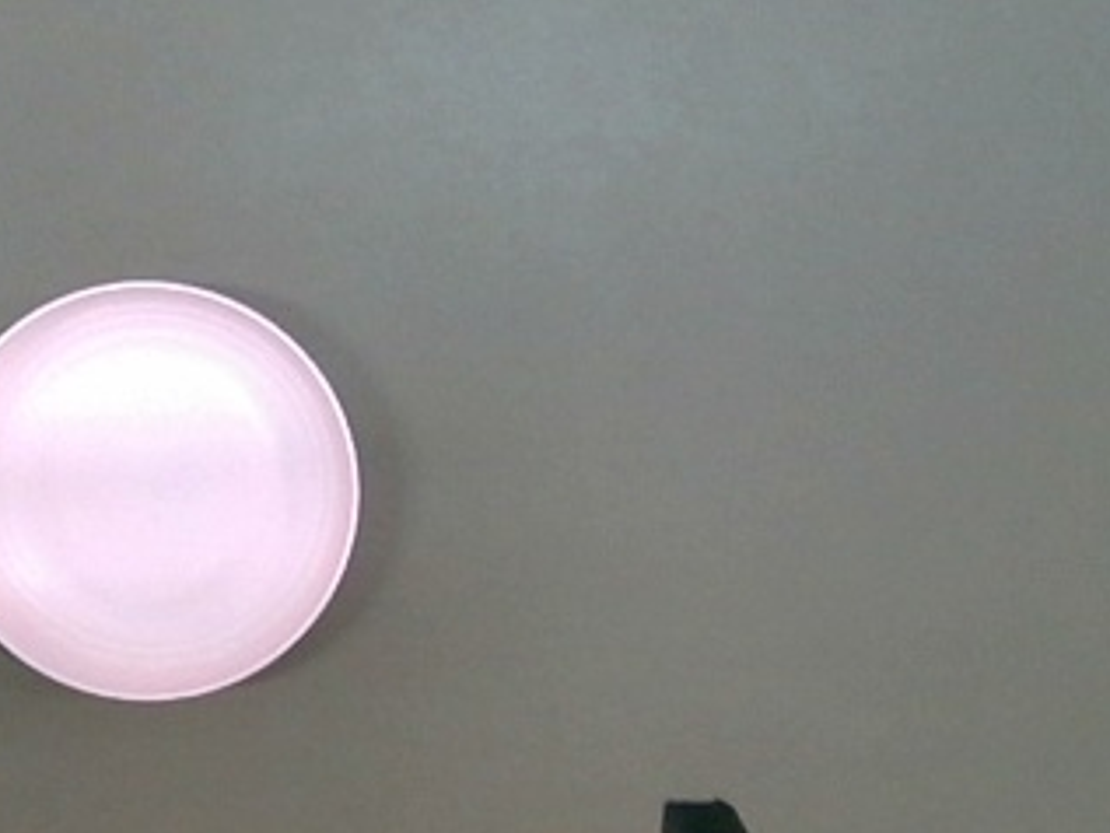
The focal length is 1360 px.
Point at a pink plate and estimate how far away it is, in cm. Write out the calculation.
Pixel: (148, 491)
Endpoints: (148, 281), (148, 701)
Apparent size = 701 − 281 = 420 px
True size ≈ 19.8 cm
Depth = focal length × true size ÷ apparent size = 1360 × 19.8 ÷ 420 = 64.1 cm
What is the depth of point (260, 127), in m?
0.64
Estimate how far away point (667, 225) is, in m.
0.65
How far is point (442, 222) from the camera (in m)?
0.65
